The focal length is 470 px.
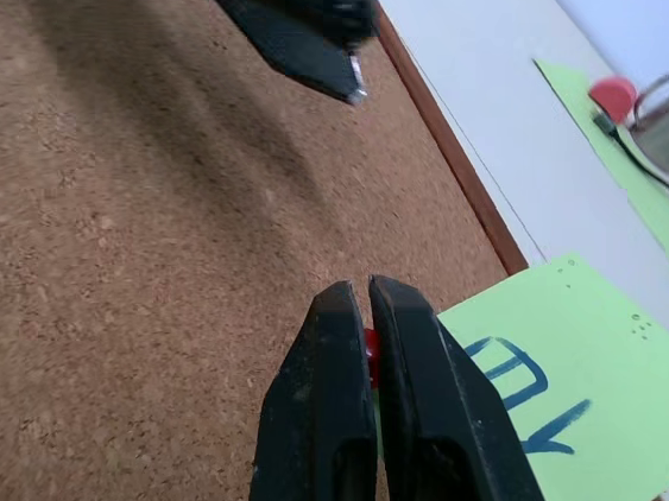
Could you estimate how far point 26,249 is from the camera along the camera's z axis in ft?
0.41

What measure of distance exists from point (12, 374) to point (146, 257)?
0.05 metres

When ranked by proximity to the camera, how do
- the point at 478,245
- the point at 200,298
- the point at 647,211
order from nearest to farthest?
the point at 200,298
the point at 478,245
the point at 647,211

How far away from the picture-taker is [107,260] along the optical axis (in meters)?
0.14

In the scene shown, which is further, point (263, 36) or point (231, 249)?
point (231, 249)

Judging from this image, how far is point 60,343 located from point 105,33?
0.13 meters

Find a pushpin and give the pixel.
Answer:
[368, 349]

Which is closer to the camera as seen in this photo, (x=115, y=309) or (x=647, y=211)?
(x=115, y=309)

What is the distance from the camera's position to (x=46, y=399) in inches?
4.36

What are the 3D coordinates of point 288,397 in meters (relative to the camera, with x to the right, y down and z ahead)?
(-0.007, 0.021, 0.068)

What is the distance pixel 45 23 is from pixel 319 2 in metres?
0.12

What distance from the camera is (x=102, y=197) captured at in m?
0.14

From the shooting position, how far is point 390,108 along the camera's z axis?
258 mm

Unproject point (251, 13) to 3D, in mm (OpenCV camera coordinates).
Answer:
(-22, -63, 123)

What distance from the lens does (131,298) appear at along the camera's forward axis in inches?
5.26

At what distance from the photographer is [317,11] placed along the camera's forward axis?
0.374 feet

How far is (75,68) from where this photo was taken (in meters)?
0.16

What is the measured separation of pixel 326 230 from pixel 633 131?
457mm
